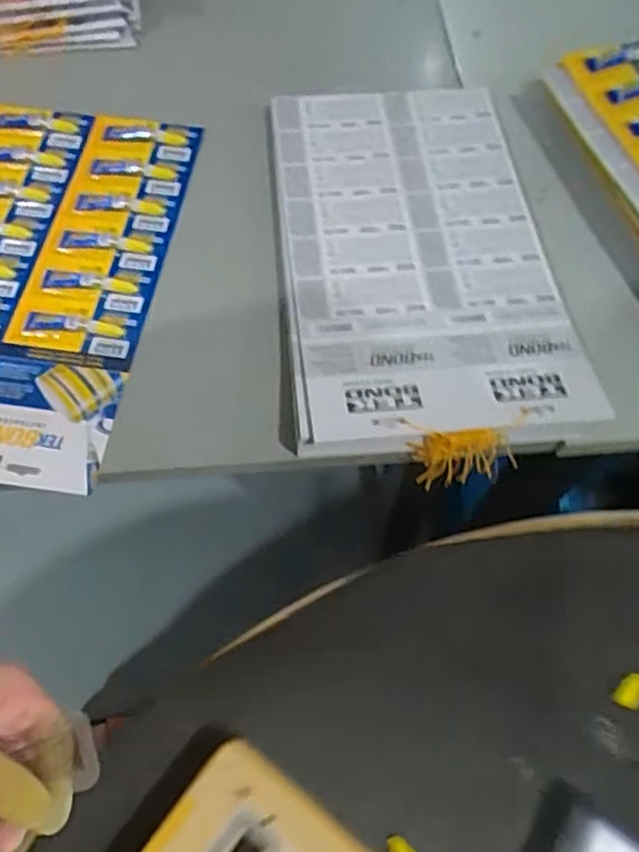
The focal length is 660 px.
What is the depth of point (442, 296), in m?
0.584
